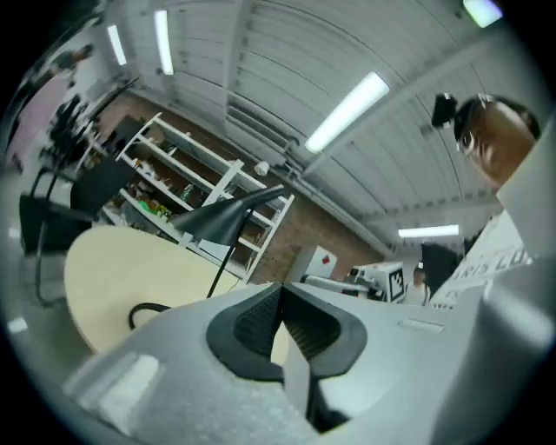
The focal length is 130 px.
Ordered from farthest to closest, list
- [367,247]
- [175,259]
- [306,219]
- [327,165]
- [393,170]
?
[367,247]
[306,219]
[327,165]
[393,170]
[175,259]

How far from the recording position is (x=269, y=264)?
242.6 centimetres

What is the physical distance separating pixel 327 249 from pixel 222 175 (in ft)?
8.752

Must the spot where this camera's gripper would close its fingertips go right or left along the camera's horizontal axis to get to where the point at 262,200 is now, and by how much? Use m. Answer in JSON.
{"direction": "left", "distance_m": 0.055}

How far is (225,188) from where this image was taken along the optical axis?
2.213 m

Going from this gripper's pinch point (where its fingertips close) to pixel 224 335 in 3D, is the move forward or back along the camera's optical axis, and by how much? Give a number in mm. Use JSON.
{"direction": "back", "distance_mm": 57}

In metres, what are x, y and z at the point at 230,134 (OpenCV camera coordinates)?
(-0.962, -1.667, 2.207)

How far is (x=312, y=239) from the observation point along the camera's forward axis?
9.051 feet

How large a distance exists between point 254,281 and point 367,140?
9.491 feet

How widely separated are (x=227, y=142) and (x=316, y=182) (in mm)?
2107

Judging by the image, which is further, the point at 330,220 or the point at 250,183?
the point at 330,220

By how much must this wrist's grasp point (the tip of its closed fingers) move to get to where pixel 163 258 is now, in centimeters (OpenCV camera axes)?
(-63.4, 15.5, 44.6)

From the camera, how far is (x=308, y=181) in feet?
9.424

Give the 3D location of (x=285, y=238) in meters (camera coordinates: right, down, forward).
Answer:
(0.104, 0.372, 2.584)

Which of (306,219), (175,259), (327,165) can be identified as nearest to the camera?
(175,259)

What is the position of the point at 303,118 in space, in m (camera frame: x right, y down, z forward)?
(0.340, -1.470, 1.617)

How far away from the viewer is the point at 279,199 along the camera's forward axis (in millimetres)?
2031

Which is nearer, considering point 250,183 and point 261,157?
point 250,183

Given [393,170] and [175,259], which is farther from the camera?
[393,170]

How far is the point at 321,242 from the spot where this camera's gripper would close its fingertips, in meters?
2.899

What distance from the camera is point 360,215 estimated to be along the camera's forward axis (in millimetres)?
2927

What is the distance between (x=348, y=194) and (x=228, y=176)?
231.9 centimetres

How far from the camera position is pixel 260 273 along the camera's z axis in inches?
92.64

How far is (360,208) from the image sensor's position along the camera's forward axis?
2720mm

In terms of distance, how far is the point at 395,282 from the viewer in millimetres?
180

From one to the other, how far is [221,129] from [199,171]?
1.114 m

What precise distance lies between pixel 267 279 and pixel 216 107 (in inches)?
141.86
